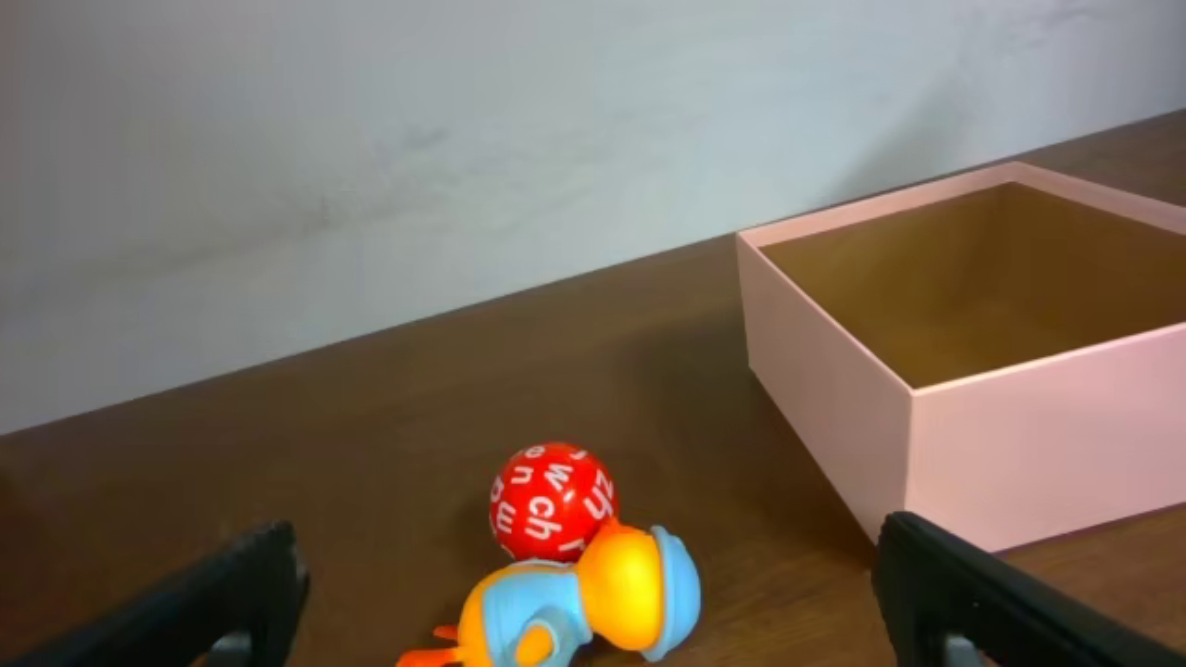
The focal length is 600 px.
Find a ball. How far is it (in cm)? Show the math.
Pixel: (553, 501)
Endpoints: (490, 503), (616, 503)
Size in pixels = 616 - 490 = 126 px
Real size ≈ 6.3 cm
Depth = focal length · real size / size in pixels = 600 · 6.3 / 126 = 30.0 cm
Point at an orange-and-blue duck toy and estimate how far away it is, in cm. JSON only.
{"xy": [623, 595], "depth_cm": 24.5}
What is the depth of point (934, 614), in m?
0.080
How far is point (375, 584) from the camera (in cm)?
33.3
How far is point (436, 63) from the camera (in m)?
0.534
